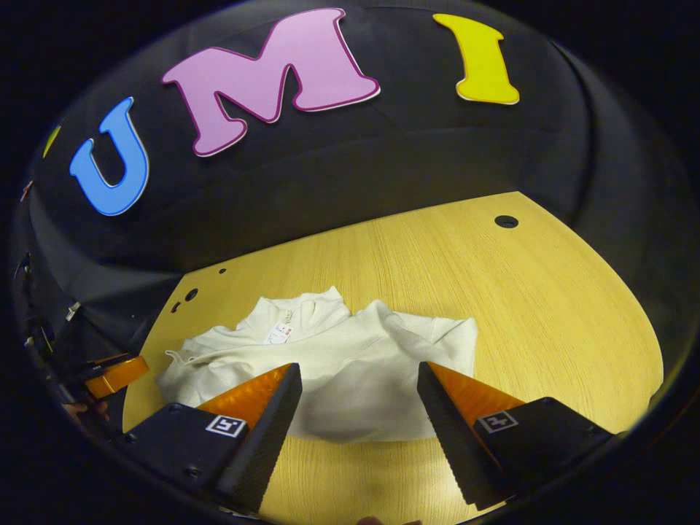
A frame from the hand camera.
How far is the point at (x=213, y=386) from the point at (x=282, y=354) (millimeters)? Roughly is fine. -> Around 128mm, point to point.
what is distance between the point at (x=510, y=152) and the point at (x=230, y=188)
Give it in millimeters. Roughly is fine. -> It's about 639mm.
What is the depth separation between the point at (x=282, y=354) and the point at (x=510, y=152), the farther of the two (millimeters)? Roughly is fine. -> It's 75mm deeper.
Relative to the camera, is the point at (x=235, y=151) farther off than the point at (x=362, y=228)? Yes or no? -> No.
Calculate the distance from the point at (x=362, y=228) to the point at (x=235, y=151). Give it in millimeters. Roughly is fine. -> That's roughly 366mm.
Distance from camera: which is greater, the point at (x=408, y=396) or the point at (x=213, y=386)? -> The point at (x=213, y=386), it's more distant.
Depth of the point at (x=230, y=188) from the viewer (millimeters)? Roughly is fine. -> 421mm.
